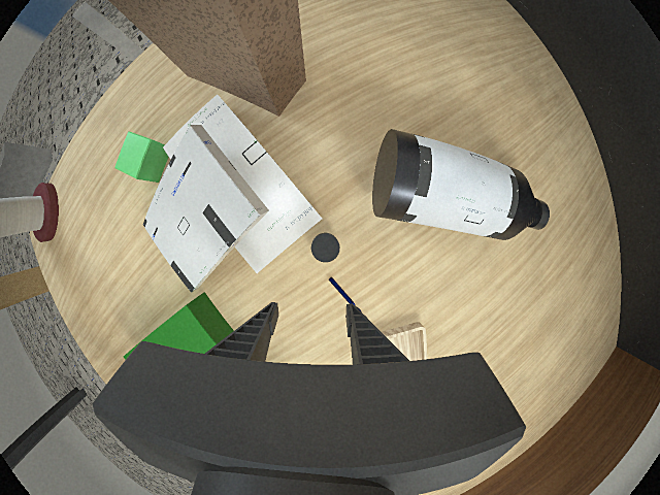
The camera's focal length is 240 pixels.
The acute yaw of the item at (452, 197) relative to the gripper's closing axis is 7 deg.
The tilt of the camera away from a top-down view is 8 deg.
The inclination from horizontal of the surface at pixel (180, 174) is 24 deg.
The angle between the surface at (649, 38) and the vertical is 0 deg.
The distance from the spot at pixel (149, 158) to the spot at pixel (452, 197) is 24.3 cm.
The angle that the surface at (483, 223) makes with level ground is 48 deg.
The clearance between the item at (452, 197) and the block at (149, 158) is 19.4 cm.
